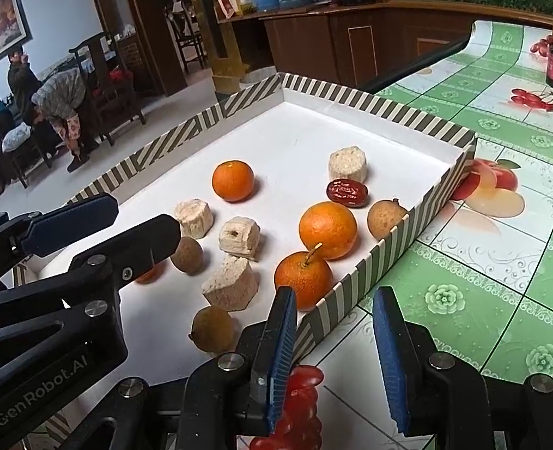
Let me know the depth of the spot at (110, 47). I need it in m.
Relative to the camera, the spot at (110, 47) sits at a depth of 2.86 m.
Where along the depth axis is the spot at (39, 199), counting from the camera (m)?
Looking through the camera, the spot at (39, 199) is about 2.39 m away.
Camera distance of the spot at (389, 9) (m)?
In camera coordinates, the spot at (389, 9) has a depth of 1.09 m.
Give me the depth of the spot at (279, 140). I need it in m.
The spot at (279, 140) sits 0.31 m from the camera.
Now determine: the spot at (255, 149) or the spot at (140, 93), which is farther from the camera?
In terms of distance to the camera, between the spot at (255, 149) and the spot at (140, 93) the larger belongs to the spot at (140, 93).
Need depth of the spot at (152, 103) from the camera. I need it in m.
From the viewpoint of this photo, the spot at (152, 103) is 3.29 m away.
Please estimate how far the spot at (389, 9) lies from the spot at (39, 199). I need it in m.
The real-world distance between the spot at (389, 9) and the spot at (39, 199) is approximately 2.90 m.
